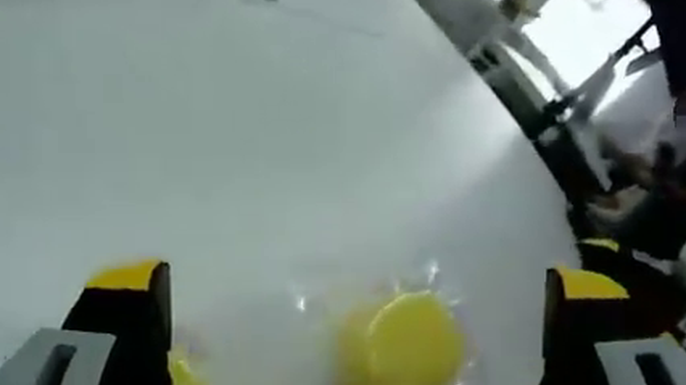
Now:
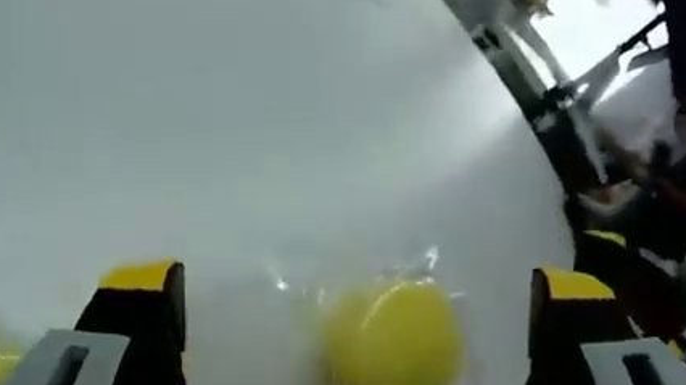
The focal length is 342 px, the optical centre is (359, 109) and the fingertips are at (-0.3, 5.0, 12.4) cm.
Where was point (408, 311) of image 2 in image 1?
[411, 320]
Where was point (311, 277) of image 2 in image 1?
[320, 292]
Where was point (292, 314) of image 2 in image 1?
[304, 326]
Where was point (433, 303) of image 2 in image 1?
[435, 312]
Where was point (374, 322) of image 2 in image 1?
[379, 331]
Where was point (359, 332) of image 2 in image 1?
[366, 340]
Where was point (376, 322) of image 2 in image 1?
[381, 331]
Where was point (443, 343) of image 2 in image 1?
[447, 348]
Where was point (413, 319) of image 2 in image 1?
[416, 327]
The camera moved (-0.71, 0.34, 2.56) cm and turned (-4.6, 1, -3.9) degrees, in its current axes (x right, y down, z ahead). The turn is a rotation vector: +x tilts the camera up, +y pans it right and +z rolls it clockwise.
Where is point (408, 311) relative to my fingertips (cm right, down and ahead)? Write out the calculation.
In image 1: (411, 320)
Lens distortion: too large to triangulate
Estimated depth ≈ 15.6 cm
Right of the camera ≈ 2.6 cm
Down from the camera ≈ 10.6 cm
Offset = (right, down, depth) - fingertips = (2.6, 10.6, 15.6) - (-0.3, 5.0, 12.4) = (2.9, 5.6, 3.2) cm
If I closed now, would that point be between the fingertips? no
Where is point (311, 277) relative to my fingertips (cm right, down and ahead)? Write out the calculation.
In image 1: (320, 292)
Lens distortion: too large to triangulate
Estimated depth ≈ 18.0 cm
Right of the camera ≈ -2.7 cm
Down from the camera ≈ 9.7 cm
Offset = (right, down, depth) - fingertips = (-2.7, 9.7, 18.0) - (-0.3, 5.0, 12.4) = (-2.4, 4.7, 5.6) cm
If I closed now, would that point be between the fingertips? no
